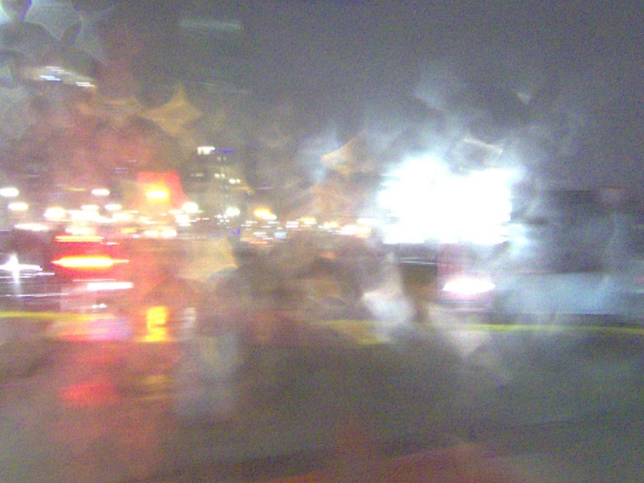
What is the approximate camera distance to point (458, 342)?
28.1 ft

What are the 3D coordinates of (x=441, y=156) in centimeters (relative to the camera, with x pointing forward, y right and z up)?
(1069, 185, 127)

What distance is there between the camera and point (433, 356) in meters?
7.82

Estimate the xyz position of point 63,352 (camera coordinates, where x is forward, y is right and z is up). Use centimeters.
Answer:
(727, -290, -120)

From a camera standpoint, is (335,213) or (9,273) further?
(335,213)

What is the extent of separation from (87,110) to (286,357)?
51.5 metres

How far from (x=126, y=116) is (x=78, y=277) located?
5511cm

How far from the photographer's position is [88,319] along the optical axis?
10001mm

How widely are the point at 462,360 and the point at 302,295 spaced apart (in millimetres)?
7911

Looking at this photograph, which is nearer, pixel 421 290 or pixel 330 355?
pixel 330 355

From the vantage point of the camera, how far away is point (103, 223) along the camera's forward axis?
101 feet

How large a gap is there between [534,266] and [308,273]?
22.5ft

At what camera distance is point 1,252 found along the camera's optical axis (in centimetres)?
1247

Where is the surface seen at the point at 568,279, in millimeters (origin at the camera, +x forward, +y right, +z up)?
(13116, 4614, -691)

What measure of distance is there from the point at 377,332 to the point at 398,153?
30.5ft

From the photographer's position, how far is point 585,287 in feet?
43.1

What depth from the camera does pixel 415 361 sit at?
7.72 m

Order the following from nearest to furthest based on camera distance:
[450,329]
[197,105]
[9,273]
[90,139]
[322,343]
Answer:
1. [197,105]
2. [322,343]
3. [450,329]
4. [9,273]
5. [90,139]

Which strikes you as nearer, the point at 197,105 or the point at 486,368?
the point at 197,105

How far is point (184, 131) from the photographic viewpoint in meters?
5.23

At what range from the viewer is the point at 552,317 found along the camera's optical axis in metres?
12.2

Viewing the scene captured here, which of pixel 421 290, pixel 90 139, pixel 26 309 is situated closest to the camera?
pixel 26 309

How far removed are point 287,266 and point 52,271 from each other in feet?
25.6
